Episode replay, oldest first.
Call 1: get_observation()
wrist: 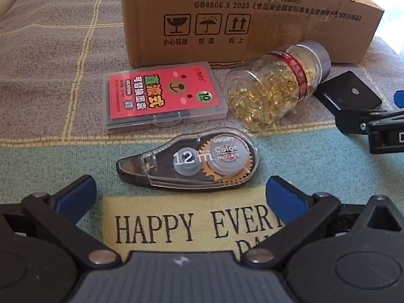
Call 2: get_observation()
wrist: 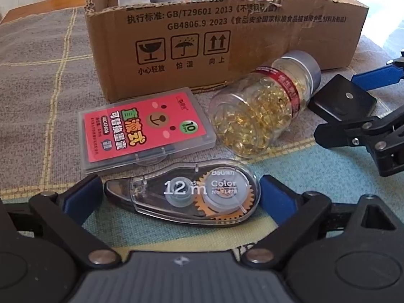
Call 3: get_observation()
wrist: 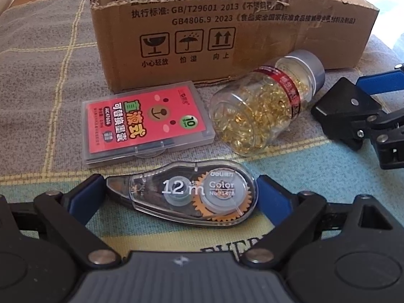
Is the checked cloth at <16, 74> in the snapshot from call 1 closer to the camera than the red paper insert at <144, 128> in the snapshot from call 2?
No.
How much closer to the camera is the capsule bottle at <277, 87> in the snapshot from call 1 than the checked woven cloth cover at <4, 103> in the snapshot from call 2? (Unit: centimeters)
3 cm.
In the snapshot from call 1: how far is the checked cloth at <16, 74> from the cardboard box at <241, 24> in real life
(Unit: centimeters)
Around 20 cm.
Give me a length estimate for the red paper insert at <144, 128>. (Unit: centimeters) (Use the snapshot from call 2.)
Around 8 cm.
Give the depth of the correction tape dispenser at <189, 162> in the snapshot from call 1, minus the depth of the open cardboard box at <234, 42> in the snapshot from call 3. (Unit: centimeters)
-3 cm.
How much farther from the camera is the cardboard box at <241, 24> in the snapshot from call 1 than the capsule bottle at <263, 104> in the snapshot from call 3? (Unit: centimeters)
5 cm.
